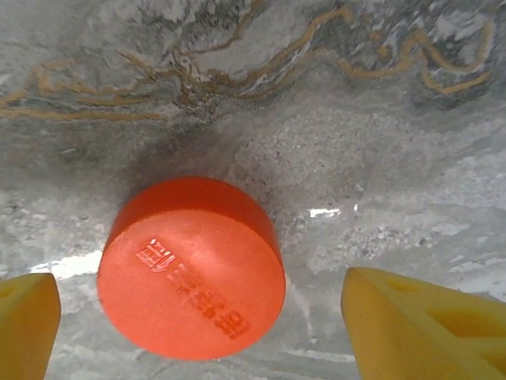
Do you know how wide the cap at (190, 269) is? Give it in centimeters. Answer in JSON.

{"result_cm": 4.8}

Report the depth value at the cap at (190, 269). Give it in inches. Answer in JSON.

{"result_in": 4.0}

